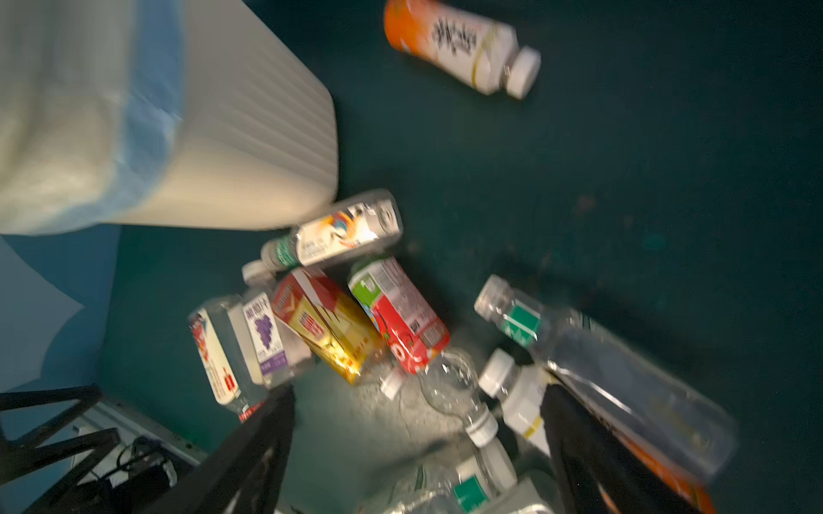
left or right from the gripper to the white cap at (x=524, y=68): right
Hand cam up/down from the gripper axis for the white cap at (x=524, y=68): up
